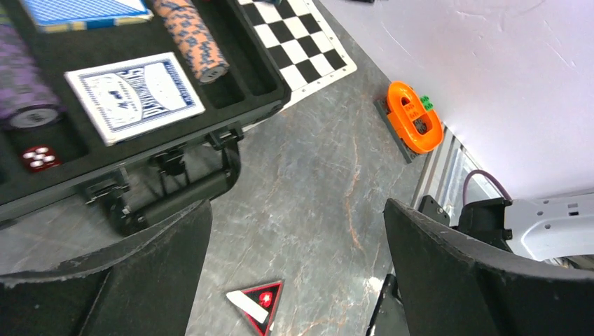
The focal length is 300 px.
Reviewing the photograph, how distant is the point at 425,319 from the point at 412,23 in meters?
0.568

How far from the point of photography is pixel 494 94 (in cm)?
56.8

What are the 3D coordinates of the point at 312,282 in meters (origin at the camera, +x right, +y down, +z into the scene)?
(0.013, 0.138, 0.368)

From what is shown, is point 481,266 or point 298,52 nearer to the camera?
point 481,266

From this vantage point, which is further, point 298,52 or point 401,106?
point 401,106

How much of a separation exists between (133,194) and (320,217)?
223 millimetres

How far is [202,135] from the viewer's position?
0.975ft

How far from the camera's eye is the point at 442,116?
2.131ft

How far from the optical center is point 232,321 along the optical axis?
305mm

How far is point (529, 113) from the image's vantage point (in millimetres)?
562

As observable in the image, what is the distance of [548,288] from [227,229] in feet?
1.016

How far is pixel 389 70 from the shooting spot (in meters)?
0.610

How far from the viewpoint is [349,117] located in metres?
0.502

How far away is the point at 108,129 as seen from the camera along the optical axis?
24.1cm

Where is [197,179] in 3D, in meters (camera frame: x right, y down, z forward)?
(-0.113, 0.012, 0.328)

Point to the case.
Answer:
[246,70]

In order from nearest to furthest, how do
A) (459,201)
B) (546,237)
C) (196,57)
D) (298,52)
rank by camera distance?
(196,57), (546,237), (298,52), (459,201)

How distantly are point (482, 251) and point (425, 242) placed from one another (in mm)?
19
